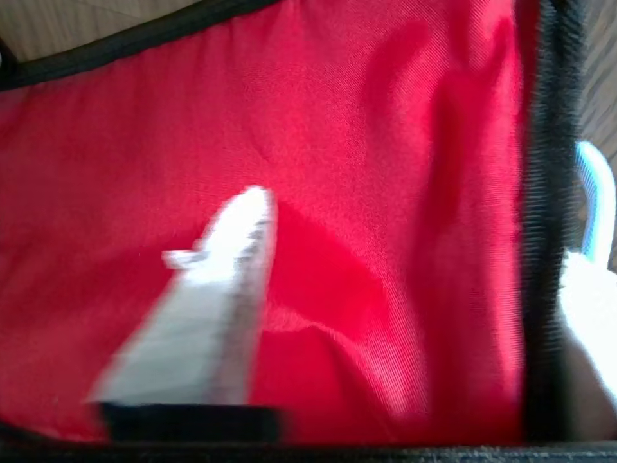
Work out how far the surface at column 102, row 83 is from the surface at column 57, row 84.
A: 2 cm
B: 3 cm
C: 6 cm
B
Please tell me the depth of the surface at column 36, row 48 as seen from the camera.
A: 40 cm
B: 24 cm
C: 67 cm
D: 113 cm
B
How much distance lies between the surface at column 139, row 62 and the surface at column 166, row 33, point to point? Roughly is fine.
3 cm
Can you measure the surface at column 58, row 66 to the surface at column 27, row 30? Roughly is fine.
2 cm
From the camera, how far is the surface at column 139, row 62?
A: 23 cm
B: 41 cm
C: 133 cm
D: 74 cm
A
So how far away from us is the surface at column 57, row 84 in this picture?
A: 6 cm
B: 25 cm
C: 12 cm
B
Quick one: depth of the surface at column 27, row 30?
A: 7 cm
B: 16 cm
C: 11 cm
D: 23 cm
D
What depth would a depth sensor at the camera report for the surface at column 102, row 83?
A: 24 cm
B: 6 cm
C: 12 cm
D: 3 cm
A
